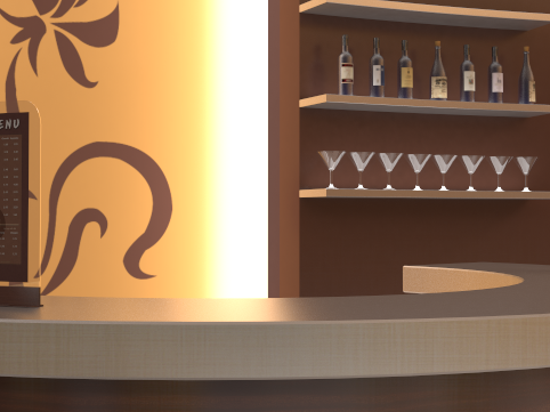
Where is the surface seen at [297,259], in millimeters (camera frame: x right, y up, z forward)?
(103, -251, 4742)

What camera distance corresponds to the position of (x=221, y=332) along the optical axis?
5.68ft

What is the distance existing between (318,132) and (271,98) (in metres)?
1.52

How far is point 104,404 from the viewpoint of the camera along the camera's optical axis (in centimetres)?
178

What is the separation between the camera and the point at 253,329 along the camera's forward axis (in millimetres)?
1735

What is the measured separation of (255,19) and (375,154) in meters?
1.21

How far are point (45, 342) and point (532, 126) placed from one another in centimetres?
394

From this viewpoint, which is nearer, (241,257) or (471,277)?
(471,277)

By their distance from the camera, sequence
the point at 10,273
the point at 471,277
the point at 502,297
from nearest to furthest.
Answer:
the point at 10,273
the point at 502,297
the point at 471,277

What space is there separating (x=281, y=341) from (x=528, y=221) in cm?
371

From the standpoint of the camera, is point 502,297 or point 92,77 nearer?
point 502,297

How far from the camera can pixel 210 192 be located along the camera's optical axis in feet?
17.5

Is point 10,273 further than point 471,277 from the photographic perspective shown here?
No

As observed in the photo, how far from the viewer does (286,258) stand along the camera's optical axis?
4.83 meters

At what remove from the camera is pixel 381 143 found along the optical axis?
16.2 feet

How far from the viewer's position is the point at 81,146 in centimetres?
491

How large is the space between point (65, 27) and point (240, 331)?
345cm

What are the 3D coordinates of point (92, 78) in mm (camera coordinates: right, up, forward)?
(-898, 630, 4950)

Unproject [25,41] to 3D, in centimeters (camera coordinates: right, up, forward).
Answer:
(-118, 78, 475)

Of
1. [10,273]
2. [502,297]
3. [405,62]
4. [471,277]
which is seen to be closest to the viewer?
[10,273]

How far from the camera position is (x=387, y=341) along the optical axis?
1.78 m

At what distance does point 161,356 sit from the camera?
1.73m

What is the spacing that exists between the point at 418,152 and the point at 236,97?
1.05 metres
